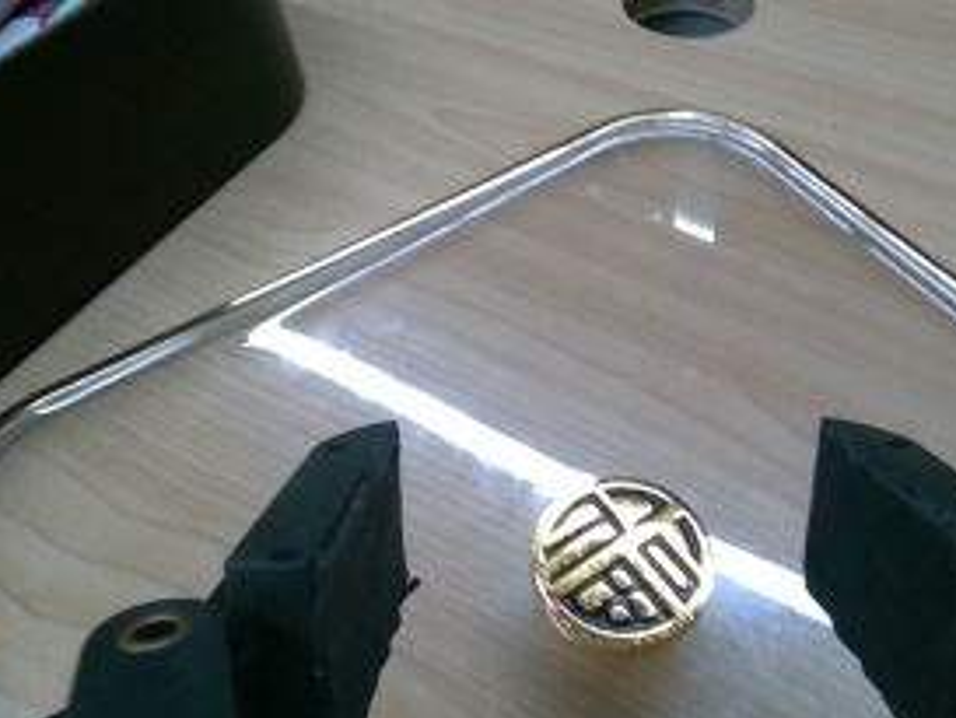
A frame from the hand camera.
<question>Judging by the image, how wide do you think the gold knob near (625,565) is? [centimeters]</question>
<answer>That'd be about 3.6 centimeters.</answer>
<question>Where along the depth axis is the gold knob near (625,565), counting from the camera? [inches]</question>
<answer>Looks like 6.1 inches.</answer>
